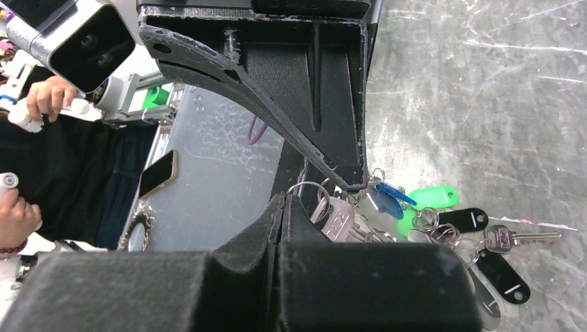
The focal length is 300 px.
Hit the black tag near x=504, y=278 sideways toward the farthest side edge of the frame. Which way is that, right or left? left
To slide the black tag near x=504, y=278 to the nearest side edge of the photo, which way should it move, left or right? right
